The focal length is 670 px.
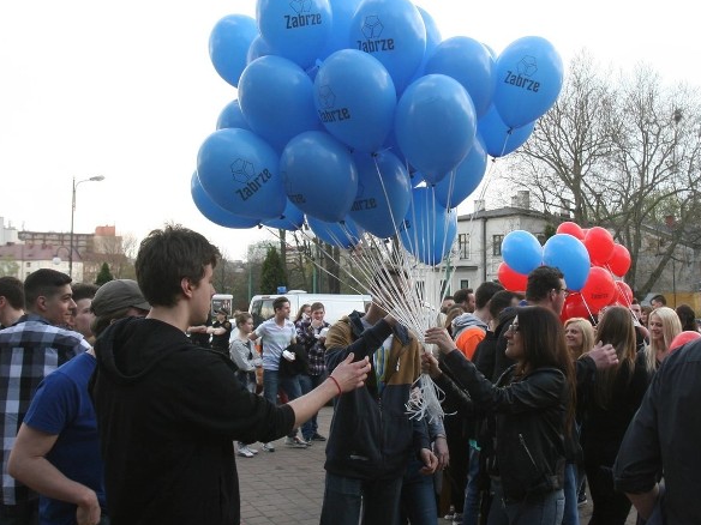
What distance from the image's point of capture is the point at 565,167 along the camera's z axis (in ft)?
109

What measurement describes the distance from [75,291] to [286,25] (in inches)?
90.2

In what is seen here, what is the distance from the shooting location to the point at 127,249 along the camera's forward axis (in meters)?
74.8

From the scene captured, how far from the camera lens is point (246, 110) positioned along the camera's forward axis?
14.7 feet

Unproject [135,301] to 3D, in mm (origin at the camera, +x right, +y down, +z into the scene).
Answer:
(-1020, 183, 3260)

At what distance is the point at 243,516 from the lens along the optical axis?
19.7 feet

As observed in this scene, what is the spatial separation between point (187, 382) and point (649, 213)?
114 ft

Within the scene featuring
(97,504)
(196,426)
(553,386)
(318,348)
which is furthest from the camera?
(318,348)

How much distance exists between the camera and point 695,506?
1.94m

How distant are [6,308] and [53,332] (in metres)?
1.17

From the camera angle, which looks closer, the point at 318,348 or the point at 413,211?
the point at 413,211

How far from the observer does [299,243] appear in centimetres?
569

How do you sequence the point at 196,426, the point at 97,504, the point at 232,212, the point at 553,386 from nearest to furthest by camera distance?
the point at 196,426, the point at 97,504, the point at 553,386, the point at 232,212

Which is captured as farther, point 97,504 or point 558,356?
point 558,356

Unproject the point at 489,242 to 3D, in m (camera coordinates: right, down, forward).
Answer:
(11.45, -1.65, 54.35)

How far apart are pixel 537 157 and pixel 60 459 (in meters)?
32.4

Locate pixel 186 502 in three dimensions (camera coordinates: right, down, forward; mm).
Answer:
(-478, 706, 2018)

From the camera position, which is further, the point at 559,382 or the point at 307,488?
the point at 307,488

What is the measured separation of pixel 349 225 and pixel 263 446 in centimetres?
540

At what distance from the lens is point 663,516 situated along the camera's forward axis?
2108mm

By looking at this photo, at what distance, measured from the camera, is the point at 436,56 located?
181 inches

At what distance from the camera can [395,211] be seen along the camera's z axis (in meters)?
4.71

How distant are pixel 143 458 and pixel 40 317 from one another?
6.25ft
